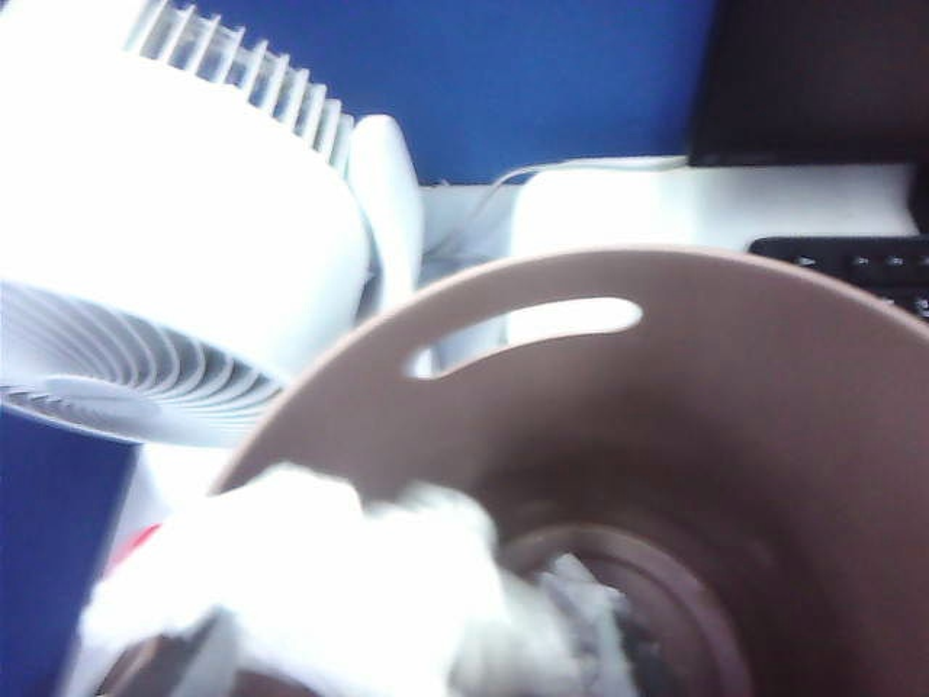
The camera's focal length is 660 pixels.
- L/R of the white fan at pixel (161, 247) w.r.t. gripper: left
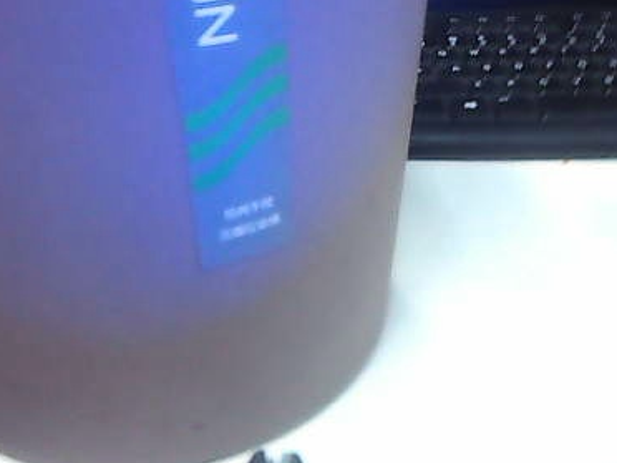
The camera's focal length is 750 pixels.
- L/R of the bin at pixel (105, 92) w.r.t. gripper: left
